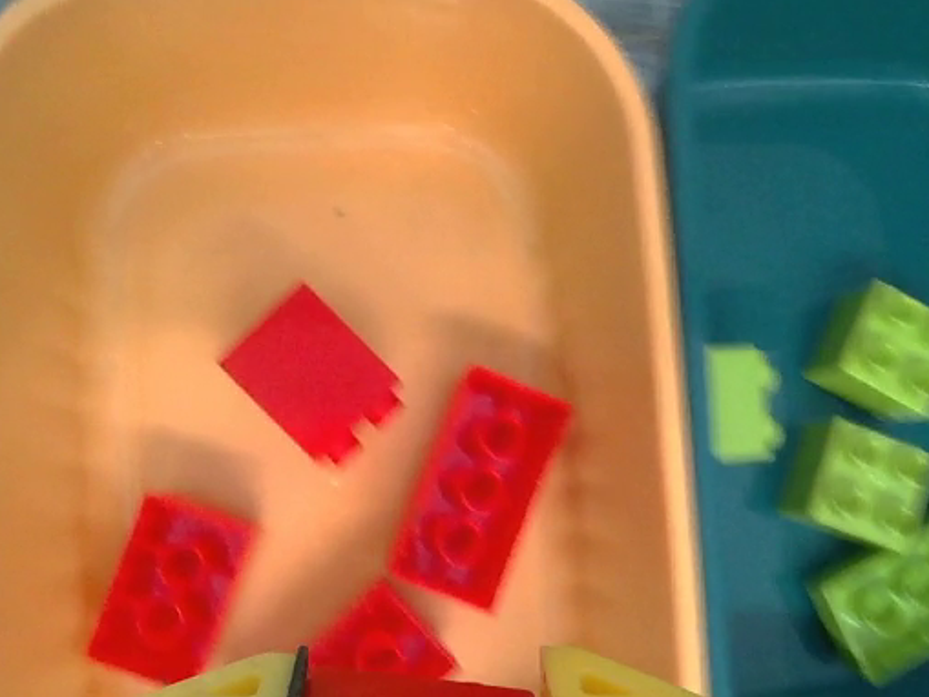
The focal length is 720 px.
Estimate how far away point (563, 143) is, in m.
0.197
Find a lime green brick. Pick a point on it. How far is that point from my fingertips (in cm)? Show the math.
Where the fingertips would meet: pixel (414, 693), depth ~ 9.3 cm
Lime green brick: pixel (889, 354), depth ~ 21.7 cm
Ahead = object depth - fingertip depth = 21.7 - 9.3 = 12.4 cm
Right of the fingertips ~ 14.7 cm
Down from the fingertips ~ -5.6 cm
Distance = sqrt(ahead**2 + right**2 + down**2) = sqrt(12.4**2 + 14.7**2 + (-5.6)**2) = 20.0 cm
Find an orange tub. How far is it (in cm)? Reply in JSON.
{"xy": [167, 154], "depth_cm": 21.4}
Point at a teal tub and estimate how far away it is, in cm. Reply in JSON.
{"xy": [824, 104], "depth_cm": 23.8}
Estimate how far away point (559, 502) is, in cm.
21.8
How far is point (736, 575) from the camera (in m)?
0.228
